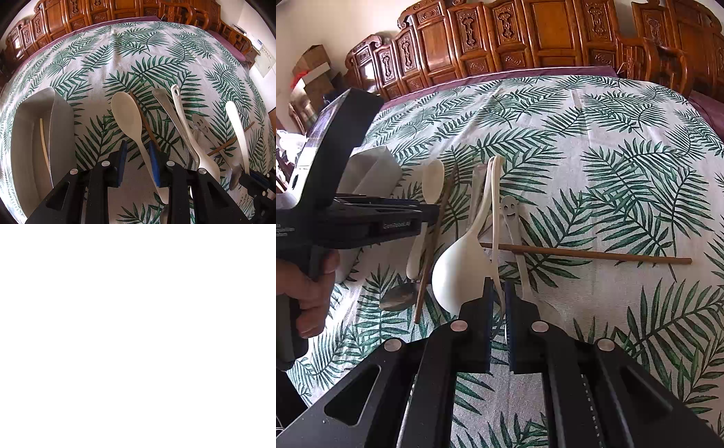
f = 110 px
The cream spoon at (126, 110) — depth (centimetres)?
roughly 12.5 cm

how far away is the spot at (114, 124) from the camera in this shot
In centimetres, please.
roughly 13.9 cm

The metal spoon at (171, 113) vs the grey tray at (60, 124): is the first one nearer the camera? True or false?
false

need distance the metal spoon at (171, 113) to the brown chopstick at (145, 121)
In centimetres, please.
roughly 3.8 cm

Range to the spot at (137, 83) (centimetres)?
roughly 16.6 cm

